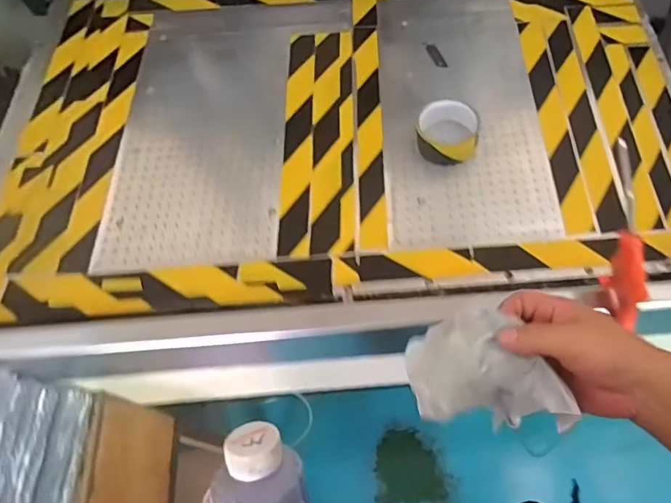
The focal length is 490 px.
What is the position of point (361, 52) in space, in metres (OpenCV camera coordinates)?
(0.044, -0.312, 0.773)

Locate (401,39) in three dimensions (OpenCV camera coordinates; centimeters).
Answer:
(11.1, -34.6, 79.3)

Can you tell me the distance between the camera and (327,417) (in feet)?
4.26

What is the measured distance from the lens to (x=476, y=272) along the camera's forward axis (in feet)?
1.90

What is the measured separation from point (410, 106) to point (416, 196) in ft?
0.54

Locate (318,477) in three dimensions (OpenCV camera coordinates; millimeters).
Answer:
(-36, 569, 1256)

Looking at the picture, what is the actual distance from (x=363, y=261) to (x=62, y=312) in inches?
14.09

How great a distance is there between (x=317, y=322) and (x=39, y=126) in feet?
1.71

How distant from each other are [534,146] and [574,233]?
0.469 ft

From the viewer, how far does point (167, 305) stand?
62.3 cm

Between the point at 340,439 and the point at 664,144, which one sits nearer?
the point at 664,144

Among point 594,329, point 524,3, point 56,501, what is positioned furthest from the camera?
point 524,3

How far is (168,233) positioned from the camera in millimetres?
673

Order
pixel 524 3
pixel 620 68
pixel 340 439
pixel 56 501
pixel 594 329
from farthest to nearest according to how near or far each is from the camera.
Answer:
pixel 340 439 → pixel 524 3 → pixel 620 68 → pixel 56 501 → pixel 594 329

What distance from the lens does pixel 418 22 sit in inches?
31.30

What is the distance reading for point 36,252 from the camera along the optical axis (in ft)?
2.26

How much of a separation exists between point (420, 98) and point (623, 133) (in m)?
0.30

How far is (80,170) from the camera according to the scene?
743 mm

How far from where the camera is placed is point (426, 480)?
1.26 metres

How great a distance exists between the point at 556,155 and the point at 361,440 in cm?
94.3

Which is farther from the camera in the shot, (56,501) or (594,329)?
(56,501)

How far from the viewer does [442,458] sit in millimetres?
1268

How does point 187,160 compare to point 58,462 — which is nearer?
point 58,462
